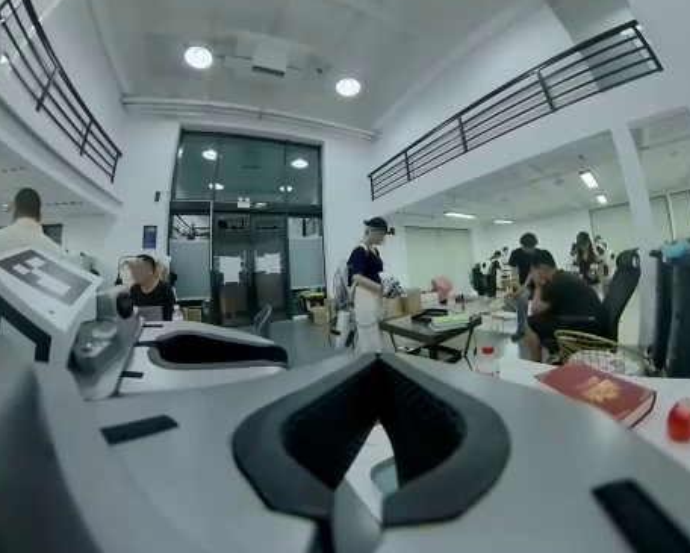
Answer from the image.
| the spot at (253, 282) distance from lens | 5.05 meters |
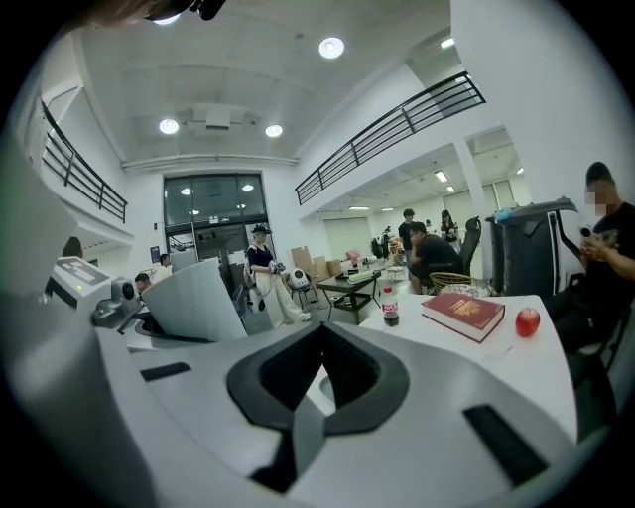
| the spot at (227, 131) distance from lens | 3.41 meters |
